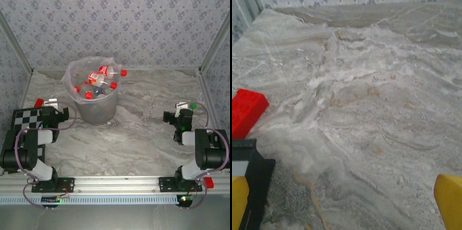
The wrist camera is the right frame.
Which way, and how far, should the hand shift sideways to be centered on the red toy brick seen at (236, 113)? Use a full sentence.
The side offset from the fingertips to the red toy brick seen at (236, 113) works out to 10.5 cm left.

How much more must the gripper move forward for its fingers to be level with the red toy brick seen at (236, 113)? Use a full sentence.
The approach depth from the fingertips to the red toy brick seen at (236, 113) is about 10.3 cm.

